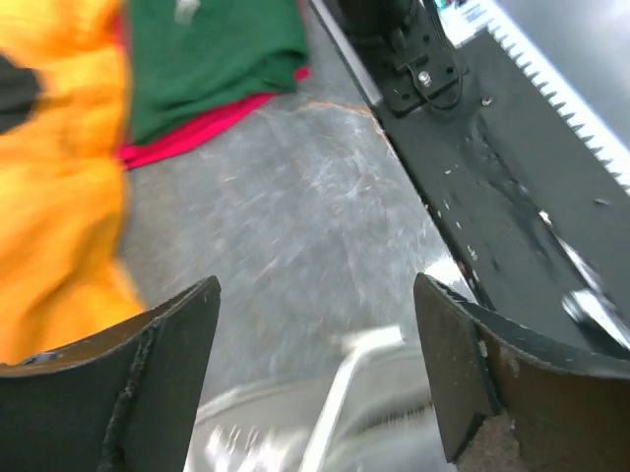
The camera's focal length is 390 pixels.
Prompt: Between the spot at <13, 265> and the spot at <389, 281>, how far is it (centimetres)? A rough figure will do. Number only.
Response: 31

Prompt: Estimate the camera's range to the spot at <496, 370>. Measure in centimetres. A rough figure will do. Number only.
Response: 8

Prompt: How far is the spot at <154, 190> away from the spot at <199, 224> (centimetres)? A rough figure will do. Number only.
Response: 8

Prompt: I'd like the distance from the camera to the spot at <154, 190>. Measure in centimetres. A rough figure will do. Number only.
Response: 41

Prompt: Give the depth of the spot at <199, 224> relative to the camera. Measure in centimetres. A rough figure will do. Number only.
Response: 38

